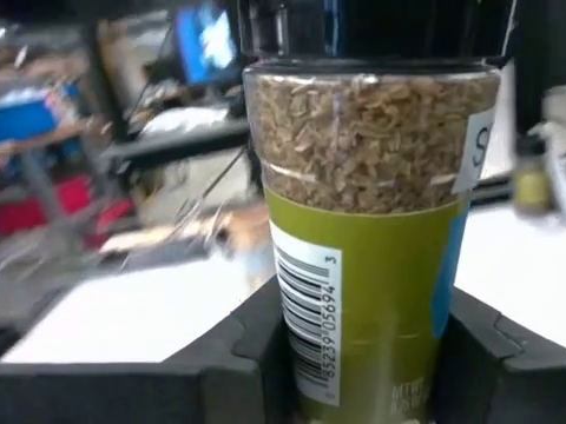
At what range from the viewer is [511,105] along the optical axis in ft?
1.613

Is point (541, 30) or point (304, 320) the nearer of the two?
point (304, 320)

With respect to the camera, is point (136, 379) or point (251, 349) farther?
point (251, 349)

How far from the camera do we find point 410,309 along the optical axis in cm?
6.3

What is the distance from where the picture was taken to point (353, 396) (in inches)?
2.79

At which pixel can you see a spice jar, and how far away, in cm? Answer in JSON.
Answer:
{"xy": [363, 200], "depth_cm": 5.5}

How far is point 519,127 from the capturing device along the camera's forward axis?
0.496 meters

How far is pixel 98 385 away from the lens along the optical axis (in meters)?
0.036

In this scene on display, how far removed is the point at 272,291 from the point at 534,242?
0.454m

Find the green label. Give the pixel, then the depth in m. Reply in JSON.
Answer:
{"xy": [293, 342], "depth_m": 0.075}

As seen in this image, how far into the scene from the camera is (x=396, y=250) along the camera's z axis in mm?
58

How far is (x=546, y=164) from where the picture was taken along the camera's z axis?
17.87 inches

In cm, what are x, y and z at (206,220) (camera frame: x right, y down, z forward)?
(-13.2, 1.6, 68.9)

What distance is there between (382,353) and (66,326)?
56.9 centimetres

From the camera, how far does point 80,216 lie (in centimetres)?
302.0

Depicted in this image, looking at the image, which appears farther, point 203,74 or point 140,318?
point 203,74

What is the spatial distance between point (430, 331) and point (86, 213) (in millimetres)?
3371

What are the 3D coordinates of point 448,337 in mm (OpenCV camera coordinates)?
(33, 25, 72)

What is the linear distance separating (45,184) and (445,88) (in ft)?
10.342
